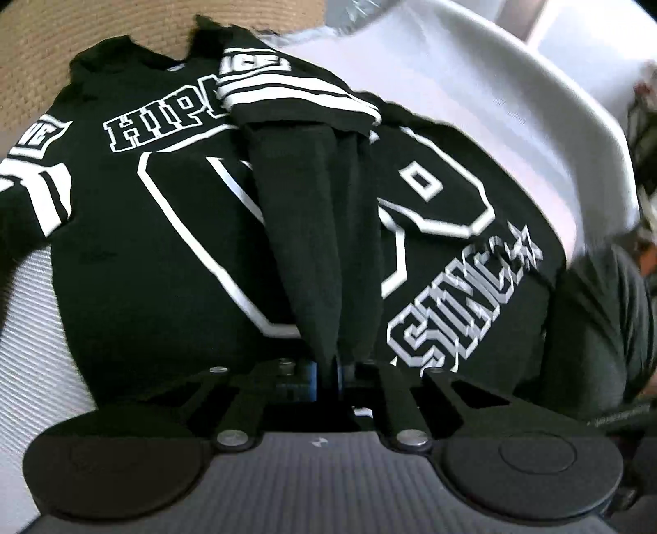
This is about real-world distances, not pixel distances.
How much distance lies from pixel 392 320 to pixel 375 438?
0.525ft

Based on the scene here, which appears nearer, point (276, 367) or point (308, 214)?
point (276, 367)

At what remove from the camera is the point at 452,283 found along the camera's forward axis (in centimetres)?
24.7

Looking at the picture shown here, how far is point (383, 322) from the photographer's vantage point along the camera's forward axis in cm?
21.6

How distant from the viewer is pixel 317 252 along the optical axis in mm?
155

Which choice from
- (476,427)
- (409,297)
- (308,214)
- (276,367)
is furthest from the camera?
(409,297)

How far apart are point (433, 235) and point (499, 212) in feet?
0.369

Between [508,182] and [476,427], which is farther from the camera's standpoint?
[508,182]

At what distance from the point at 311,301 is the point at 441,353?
0.412ft

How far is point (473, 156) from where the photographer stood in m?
0.329

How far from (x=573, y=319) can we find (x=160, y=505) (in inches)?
14.82

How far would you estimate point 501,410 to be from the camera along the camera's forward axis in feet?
0.219

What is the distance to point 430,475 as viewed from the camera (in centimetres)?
4.9

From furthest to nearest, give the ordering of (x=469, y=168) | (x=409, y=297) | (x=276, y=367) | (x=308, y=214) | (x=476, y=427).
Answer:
(x=469, y=168), (x=409, y=297), (x=308, y=214), (x=276, y=367), (x=476, y=427)

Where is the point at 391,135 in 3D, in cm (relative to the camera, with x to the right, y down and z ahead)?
(6.7, -15.9, 31.4)

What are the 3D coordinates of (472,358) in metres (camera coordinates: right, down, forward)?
(0.112, 0.066, 0.222)

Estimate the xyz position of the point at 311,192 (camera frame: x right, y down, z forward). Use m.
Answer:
(-0.012, -0.048, 0.171)

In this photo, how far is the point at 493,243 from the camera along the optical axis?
10.88 inches

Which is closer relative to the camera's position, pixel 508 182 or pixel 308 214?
pixel 308 214

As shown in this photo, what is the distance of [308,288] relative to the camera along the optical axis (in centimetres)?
14.7

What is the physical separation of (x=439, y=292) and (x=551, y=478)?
8.19 inches

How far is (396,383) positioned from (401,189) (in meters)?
0.225

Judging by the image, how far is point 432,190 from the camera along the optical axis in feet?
0.938
